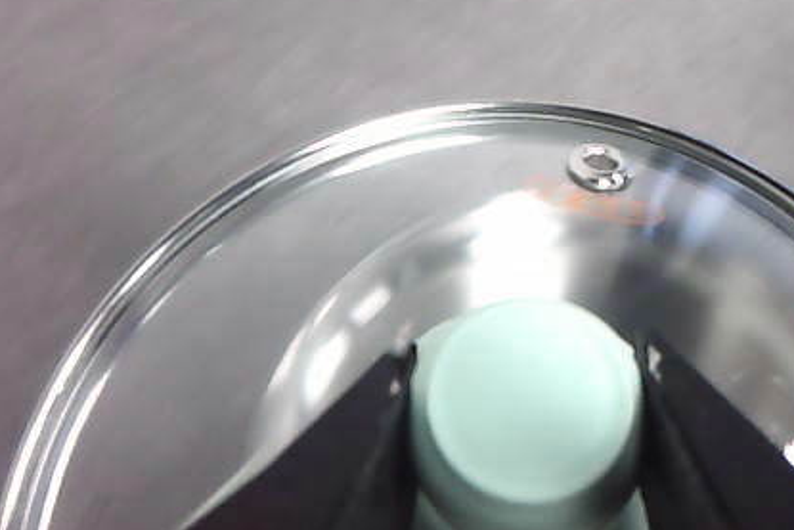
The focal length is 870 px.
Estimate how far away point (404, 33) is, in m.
0.500
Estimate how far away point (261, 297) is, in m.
0.160
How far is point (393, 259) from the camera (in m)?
0.165
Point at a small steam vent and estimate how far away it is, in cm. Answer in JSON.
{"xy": [599, 165], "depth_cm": 17.6}
